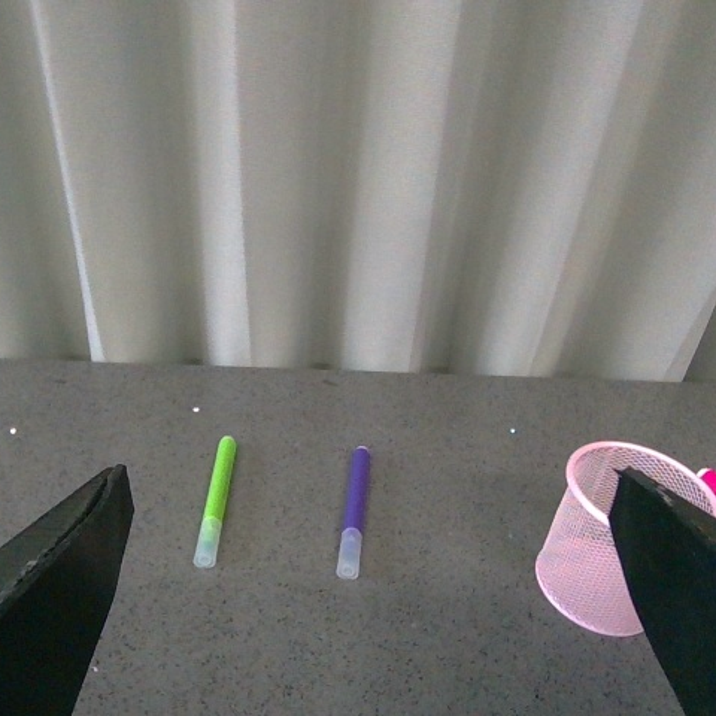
(1) gripper pushed 10 centimeters where it points... still short of the purple pen seen at [349, 552]? (yes/no)
Solution: Yes.
(2) How far should the fingers shift up or down, in the wrist frame, to be in line with the purple pen seen at [349, 552]?
Solution: Down 26.7 centimeters.
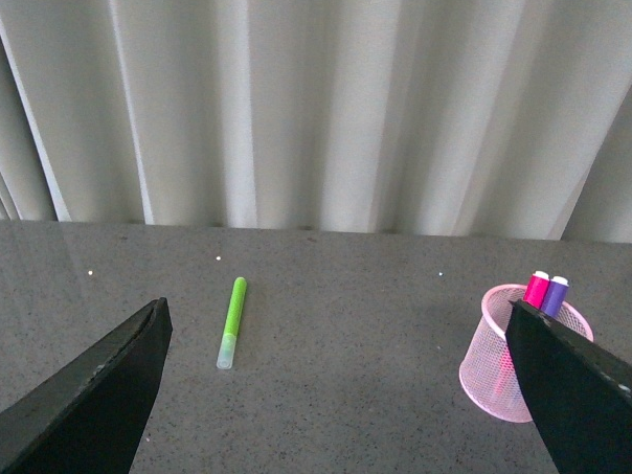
(3) gripper pushed 8 centimeters where it points... still short of the purple pen seen at [559, 286]? (yes/no)
Solution: Yes.
